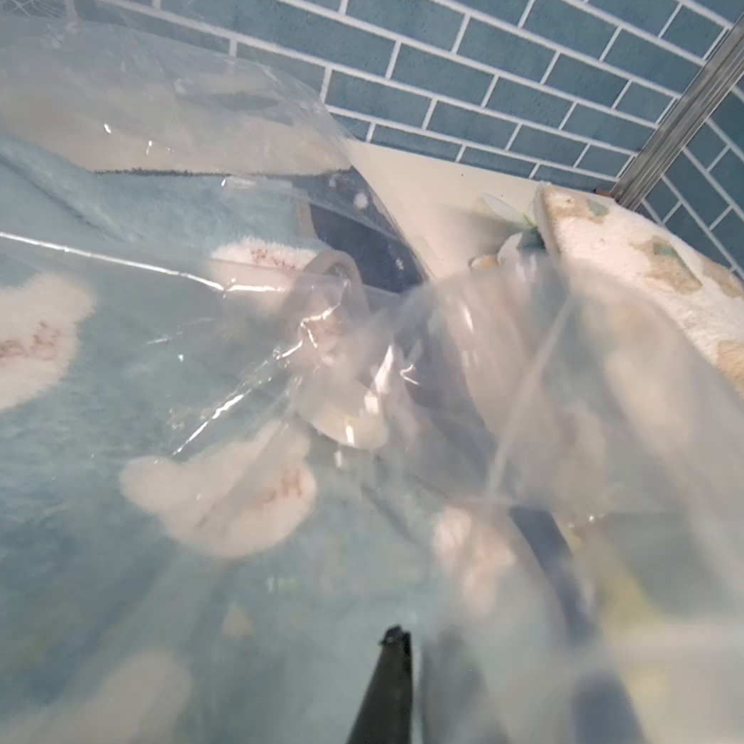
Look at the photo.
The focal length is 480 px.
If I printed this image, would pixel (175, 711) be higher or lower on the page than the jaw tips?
lower
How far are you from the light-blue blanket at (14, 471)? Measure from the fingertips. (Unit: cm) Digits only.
13.0
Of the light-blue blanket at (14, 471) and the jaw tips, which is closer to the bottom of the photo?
the jaw tips
